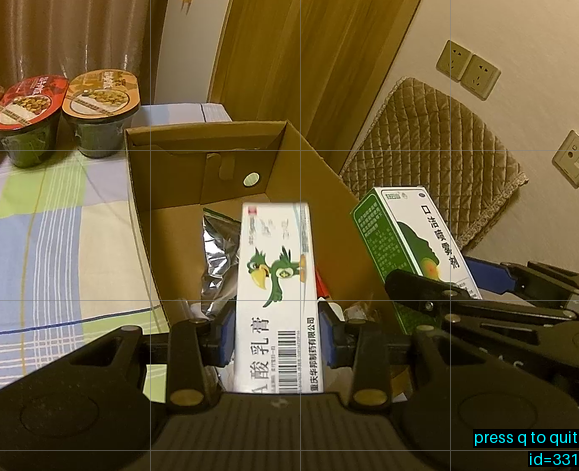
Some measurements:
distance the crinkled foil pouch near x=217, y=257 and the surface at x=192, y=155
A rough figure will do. Approximately 13 cm
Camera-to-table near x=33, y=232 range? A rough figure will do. Approximately 31 cm
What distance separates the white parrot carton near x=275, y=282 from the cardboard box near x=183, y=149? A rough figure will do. Approximately 26 cm
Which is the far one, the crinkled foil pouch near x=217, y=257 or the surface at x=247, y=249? The crinkled foil pouch near x=217, y=257
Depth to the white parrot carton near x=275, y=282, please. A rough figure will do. Approximately 15 cm
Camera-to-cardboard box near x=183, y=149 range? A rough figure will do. Approximately 35 cm
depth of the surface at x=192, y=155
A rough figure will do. Approximately 36 cm
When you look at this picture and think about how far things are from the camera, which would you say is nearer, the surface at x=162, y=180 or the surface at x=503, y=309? The surface at x=503, y=309
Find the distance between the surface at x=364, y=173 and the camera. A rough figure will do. Approximately 86 cm
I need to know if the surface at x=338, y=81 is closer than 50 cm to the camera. Nope
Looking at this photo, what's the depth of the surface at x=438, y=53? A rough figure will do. Approximately 65 cm
